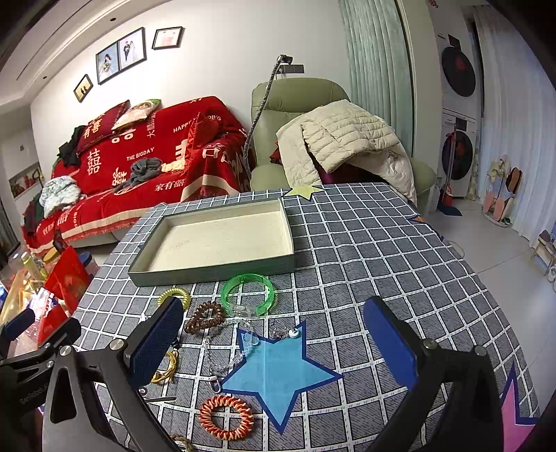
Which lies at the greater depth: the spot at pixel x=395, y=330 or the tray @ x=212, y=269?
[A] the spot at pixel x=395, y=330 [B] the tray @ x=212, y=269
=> B
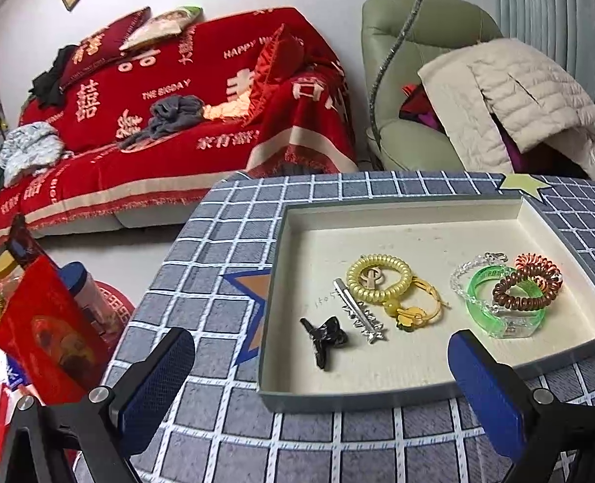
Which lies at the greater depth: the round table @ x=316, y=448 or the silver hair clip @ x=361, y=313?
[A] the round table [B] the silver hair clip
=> B
